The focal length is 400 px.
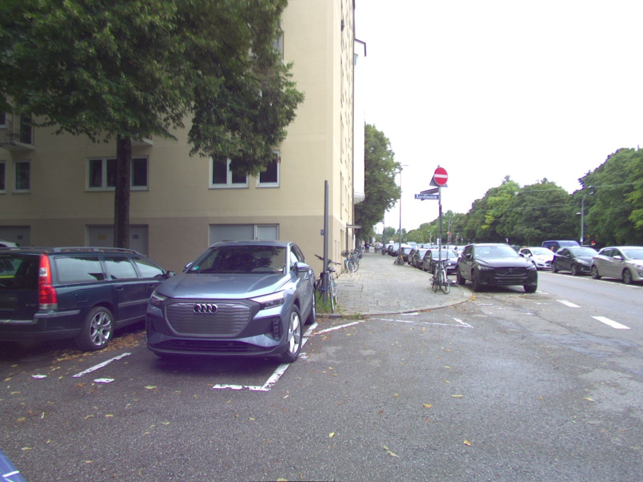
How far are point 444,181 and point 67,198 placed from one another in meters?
15.1

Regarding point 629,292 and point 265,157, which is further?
point 629,292

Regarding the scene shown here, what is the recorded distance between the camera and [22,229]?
1675cm

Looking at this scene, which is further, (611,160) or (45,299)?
(611,160)

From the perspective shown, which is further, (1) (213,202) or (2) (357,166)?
(2) (357,166)

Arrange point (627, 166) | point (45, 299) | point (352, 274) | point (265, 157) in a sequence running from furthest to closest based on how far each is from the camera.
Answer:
point (627, 166) → point (352, 274) → point (265, 157) → point (45, 299)

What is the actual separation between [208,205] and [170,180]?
6.31 feet

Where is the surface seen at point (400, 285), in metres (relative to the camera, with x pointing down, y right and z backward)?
(1.52, 2.76, -14.34)

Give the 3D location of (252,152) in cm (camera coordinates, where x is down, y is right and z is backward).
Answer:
(-204, -163, -942)

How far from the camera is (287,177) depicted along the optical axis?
15.4 m

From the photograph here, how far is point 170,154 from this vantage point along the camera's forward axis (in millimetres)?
15870

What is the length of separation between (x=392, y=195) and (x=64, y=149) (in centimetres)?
3972

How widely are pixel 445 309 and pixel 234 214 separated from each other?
8959mm

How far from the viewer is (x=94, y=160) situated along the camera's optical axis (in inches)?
641

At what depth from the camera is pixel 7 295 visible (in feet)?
15.9

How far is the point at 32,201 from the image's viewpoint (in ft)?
54.2

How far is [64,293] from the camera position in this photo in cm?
498

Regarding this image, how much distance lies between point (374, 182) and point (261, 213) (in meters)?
39.2

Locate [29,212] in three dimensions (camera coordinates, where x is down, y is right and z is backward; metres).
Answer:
(-1.19, -12.60, -16.52)

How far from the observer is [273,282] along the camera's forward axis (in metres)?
4.69

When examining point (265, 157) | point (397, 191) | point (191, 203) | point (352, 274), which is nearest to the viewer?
point (265, 157)

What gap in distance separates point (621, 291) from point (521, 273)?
370cm

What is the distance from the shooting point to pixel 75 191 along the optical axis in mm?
16338
